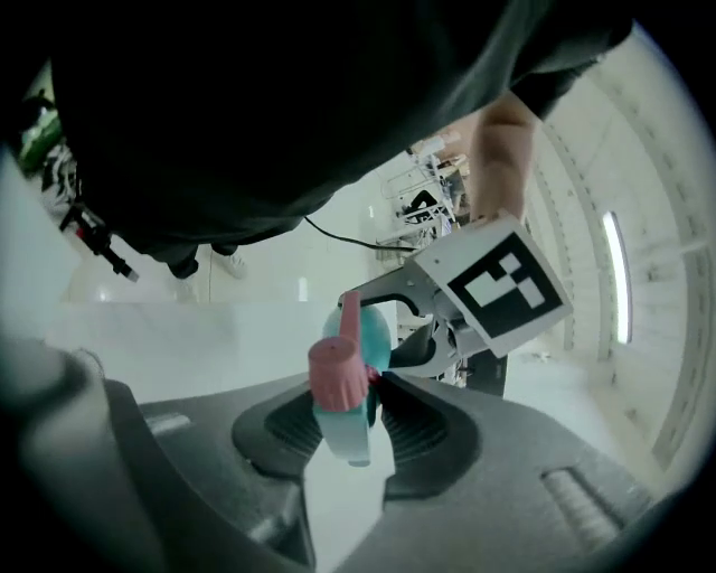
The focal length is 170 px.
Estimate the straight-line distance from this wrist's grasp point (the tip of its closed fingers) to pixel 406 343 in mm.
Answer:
131

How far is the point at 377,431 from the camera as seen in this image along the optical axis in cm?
44.5

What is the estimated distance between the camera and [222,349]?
0.20 m

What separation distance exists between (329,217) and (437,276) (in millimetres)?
1443

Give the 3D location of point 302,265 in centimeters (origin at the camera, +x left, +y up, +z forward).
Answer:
(41.2, 13.9, 117.9)

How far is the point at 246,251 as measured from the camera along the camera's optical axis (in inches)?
35.01

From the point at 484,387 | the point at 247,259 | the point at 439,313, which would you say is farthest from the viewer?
the point at 484,387

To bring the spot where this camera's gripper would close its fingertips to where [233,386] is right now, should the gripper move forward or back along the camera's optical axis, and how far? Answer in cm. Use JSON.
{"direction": "forward", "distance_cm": 9.4}

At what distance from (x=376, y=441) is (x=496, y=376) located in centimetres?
122.3

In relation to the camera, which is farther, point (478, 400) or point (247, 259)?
point (247, 259)

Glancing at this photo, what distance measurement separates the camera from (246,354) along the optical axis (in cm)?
22.5

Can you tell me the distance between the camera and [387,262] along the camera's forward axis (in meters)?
1.86

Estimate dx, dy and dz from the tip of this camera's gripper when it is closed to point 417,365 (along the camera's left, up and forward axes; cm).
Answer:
(-7.0, -3.4, 6.1)

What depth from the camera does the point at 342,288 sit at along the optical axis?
4.764ft

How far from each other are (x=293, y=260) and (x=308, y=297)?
286mm

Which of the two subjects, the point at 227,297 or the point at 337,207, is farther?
the point at 337,207

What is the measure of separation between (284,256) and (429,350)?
1.11m

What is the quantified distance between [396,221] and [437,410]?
2.44 metres

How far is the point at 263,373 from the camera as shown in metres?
0.24

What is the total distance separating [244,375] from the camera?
8.53 inches

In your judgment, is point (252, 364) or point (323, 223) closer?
point (252, 364)

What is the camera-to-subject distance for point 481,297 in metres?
0.09

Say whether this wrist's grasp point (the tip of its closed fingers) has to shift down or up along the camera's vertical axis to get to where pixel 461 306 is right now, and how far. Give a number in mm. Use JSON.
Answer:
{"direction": "up", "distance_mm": 40}

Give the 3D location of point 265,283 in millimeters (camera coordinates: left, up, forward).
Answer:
(591, 9, 983)

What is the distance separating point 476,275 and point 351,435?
115 mm

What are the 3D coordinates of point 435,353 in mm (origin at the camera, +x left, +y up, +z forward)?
(-75, -67, 153)

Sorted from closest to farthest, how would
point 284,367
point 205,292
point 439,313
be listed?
point 439,313 < point 284,367 < point 205,292
